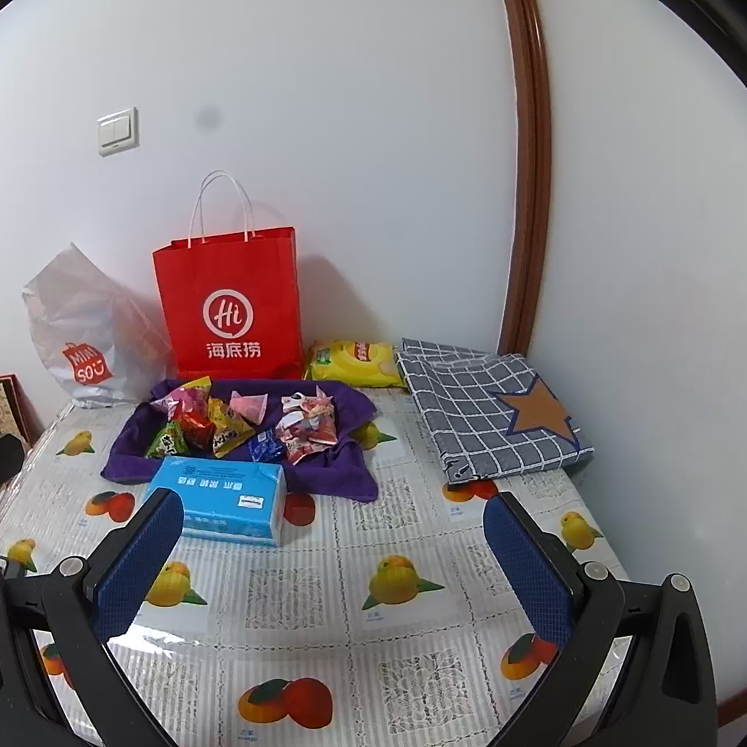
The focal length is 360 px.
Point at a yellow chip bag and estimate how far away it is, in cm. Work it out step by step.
Position in the image: (233, 431)
Opposite edges: (208, 410), (237, 446)
Size in pixels = sqrt((237 - 208)**2 + (446 - 410)**2) = 46 px
Real size ~ 6.6 cm
Depth = focal length * real size / size in pixels = 360 * 6.6 / 46 = 51.7 cm
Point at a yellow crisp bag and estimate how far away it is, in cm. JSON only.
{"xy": [357, 364], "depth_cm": 62.4}
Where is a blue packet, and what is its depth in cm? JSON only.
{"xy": [264, 447], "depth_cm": 47.0}
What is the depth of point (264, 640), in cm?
26.7
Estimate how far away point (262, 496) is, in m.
0.356
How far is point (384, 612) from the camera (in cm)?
29.5
